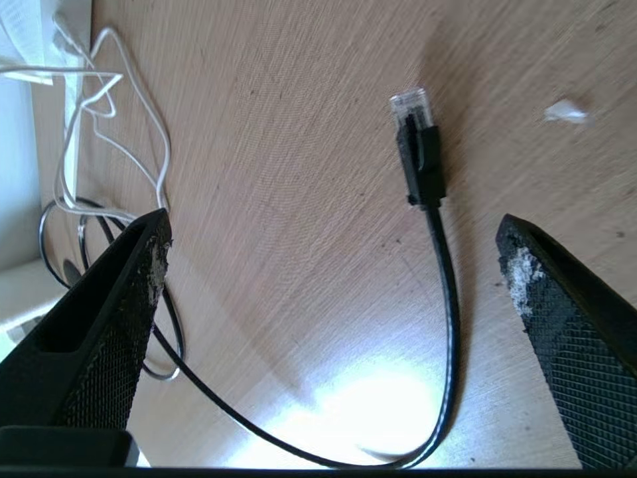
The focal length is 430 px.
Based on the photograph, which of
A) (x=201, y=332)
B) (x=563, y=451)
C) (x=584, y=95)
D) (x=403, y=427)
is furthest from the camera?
(x=201, y=332)

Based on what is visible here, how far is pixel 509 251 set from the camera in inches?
4.61

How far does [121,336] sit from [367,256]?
0.482 ft

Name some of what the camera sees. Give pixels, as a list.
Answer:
- ethernet cable [421,165]

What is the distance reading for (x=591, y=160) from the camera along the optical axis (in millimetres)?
138

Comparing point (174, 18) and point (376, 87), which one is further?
point (174, 18)

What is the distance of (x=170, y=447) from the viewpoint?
0.600m

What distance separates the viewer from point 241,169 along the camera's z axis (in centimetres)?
26.2

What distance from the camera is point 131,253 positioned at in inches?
3.86

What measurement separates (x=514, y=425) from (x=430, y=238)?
90 mm

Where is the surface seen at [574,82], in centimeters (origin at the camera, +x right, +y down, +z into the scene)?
(7.8, -4.8, 13.5)

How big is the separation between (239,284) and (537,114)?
0.723ft

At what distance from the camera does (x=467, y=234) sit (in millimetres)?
175

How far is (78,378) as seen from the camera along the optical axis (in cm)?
6.7

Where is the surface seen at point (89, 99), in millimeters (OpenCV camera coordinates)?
(-176, -108, 324)

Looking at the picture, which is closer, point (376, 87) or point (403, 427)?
point (376, 87)

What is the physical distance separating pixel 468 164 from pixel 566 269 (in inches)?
3.04

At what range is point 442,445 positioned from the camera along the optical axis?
0.738 ft
